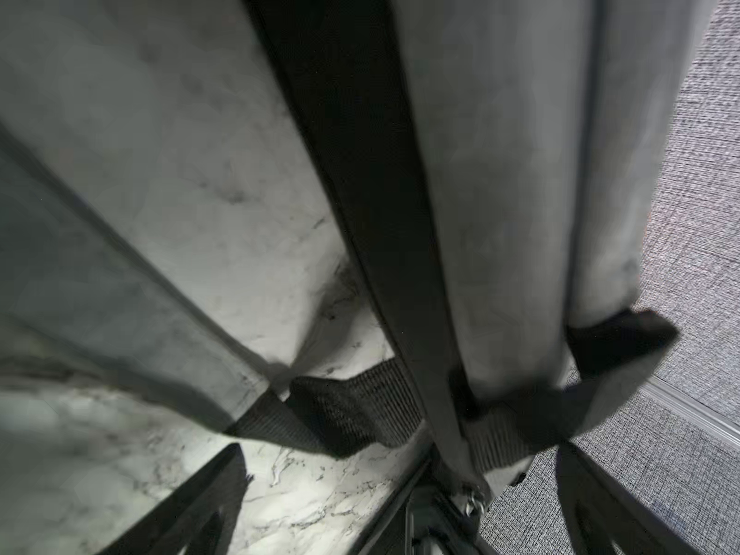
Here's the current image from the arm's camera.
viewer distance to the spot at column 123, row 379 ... 3.0 inches.
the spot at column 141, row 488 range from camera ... 3.7 inches.
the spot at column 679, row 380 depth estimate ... 28.3 inches.
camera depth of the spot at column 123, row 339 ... 2.9 inches.
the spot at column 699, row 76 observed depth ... 15.7 inches.
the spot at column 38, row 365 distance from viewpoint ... 2.6 inches.
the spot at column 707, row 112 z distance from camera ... 16.3 inches.
